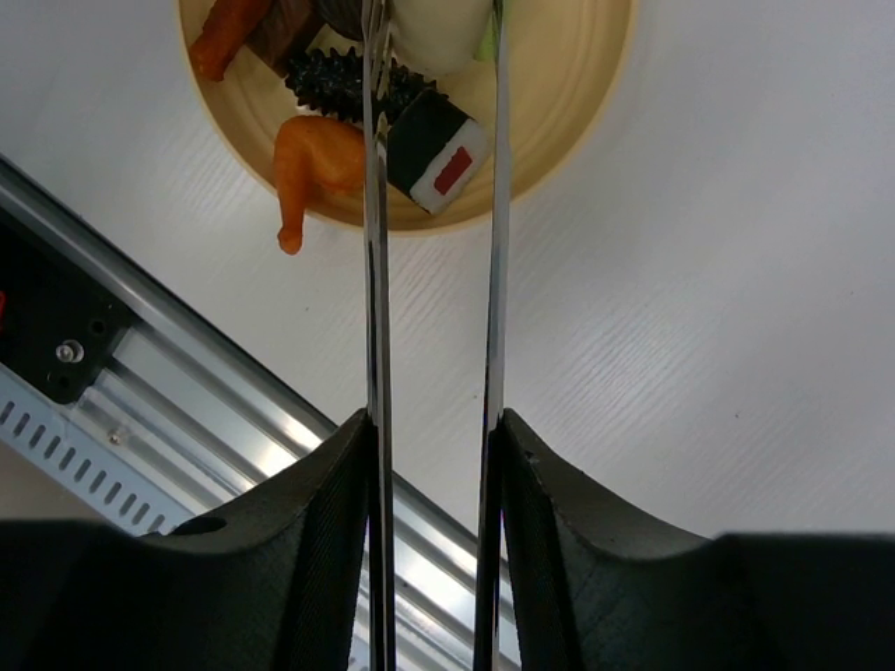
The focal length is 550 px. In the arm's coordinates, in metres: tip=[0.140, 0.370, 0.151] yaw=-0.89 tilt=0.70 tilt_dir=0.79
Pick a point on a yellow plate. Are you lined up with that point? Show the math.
Yellow plate: pixel (567, 42)
Going straight down, the gripper lands at: (462, 332)
Gap right in the image ≈ 0.046 m
Gap up in the image ≈ 0.135 m
Image right, in the arm's axes = (cos(yaw), sin(yaw)) = (cos(-0.89), sin(-0.89)) = (0.629, -0.777)
Image up, in the arm's axes = (-sin(yaw), cos(yaw)) = (0.777, 0.629)
Move = gap right × image right + gap up × image up = 0.046 × (0.629, -0.777) + 0.135 × (0.777, 0.629) = (0.134, 0.049) m
Target = tip + move = (0.140, 0.370) + (0.134, 0.049) = (0.274, 0.419) m
Distance to move = √(0.134² + 0.049²) = 0.143 m
Lined up (within 0.02 m)? 0.143 ≥ 0.02, so no
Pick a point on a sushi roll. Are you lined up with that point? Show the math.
Sushi roll: pixel (439, 146)
Going straight down, the gripper lands at: (462, 332)
Gap right in the image ≈ -0.007 m
Gap up in the image ≈ 0.084 m
Image right, in the arm's axes = (cos(yaw), sin(yaw)) = (cos(-0.89), sin(-0.89)) = (0.629, -0.777)
Image up, in the arm's axes = (-sin(yaw), cos(yaw)) = (0.777, 0.629)
Move = gap right × image right + gap up × image up = -0.007 × (0.629, -0.777) + 0.084 × (0.777, 0.629) = (0.061, 0.058) m
Target = tip + move = (0.140, 0.370) + (0.061, 0.058) = (0.201, 0.428) m
Distance to move = √(0.061² + 0.058²) = 0.084 m
Lined up (within 0.02 m)? 0.084 ≥ 0.02, so no
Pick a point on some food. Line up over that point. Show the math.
Food: pixel (318, 150)
Going straight down, the gripper lands at: (462, 332)
Gap right in the image ≈ -0.063 m
Gap up in the image ≈ 0.086 m
Image right, in the arm's axes = (cos(yaw), sin(yaw)) = (cos(-0.89), sin(-0.89)) = (0.629, -0.777)
Image up, in the arm's axes = (-sin(yaw), cos(yaw)) = (0.777, 0.629)
Move = gap right × image right + gap up × image up = -0.063 × (0.629, -0.777) + 0.086 × (0.777, 0.629) = (0.027, 0.103) m
Target = tip + move = (0.140, 0.370) + (0.027, 0.103) = (0.167, 0.473) m
Distance to move = √(0.027² + 0.103²) = 0.106 m
Lined up already (within 0.02 m)? 0.106 ≥ 0.02, so no
